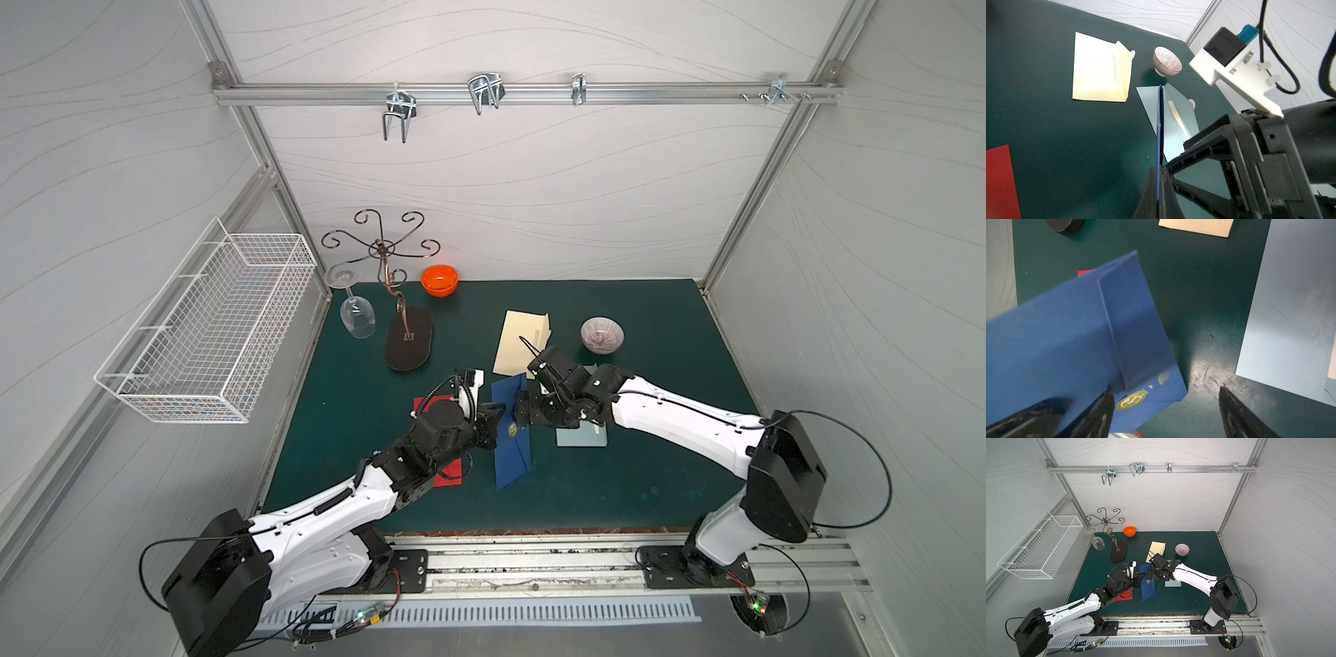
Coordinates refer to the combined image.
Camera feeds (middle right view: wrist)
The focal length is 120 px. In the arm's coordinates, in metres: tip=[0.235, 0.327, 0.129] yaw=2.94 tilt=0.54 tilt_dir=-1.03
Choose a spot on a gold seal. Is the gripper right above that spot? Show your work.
Gold seal: at (1131, 400)
Where the gripper would land: (1190, 355)
Error right in the picture: about -0.041 m
Error up in the picture: about -0.022 m
Picture right, in the arm's axes = (cos(yaw), sin(yaw)) = (cos(2.94), sin(2.94)) = (-0.980, 0.200)
Picture up, in the arm's axes = (-sin(yaw), cos(yaw)) = (-0.200, -0.980)
Move = error right * picture right + error up * picture up = -0.041 * (-0.980, 0.200) + (-0.022) * (-0.200, -0.980) = (0.045, 0.013) m
Target = tip + move = (0.235, 0.327) + (0.045, 0.013) = (0.280, 0.340) m
Distance to move = sqrt(0.045^2 + 0.013^2) = 0.047 m
Lined up (within 0.02 m)? 0.047 >= 0.02, so no
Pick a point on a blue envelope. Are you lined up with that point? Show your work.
Blue envelope: at (1062, 342)
Where the gripper would land: (1190, 355)
Error right in the picture: about -0.039 m
Error up in the picture: about 0.044 m
Picture right, in the arm's axes = (cos(yaw), sin(yaw)) = (cos(2.94), sin(2.94)) = (-0.980, 0.200)
Picture up, in the arm's axes = (-sin(yaw), cos(yaw)) = (-0.200, -0.980)
Move = error right * picture right + error up * picture up = -0.039 * (-0.980, 0.200) + 0.044 * (-0.200, -0.980) = (0.029, -0.051) m
Target = tip + move = (0.235, 0.327) + (0.029, -0.051) = (0.264, 0.276) m
Distance to move = sqrt(0.029^2 + (-0.051)^2) = 0.059 m
Lined up (within 0.02 m)? 0.059 >= 0.02, so no
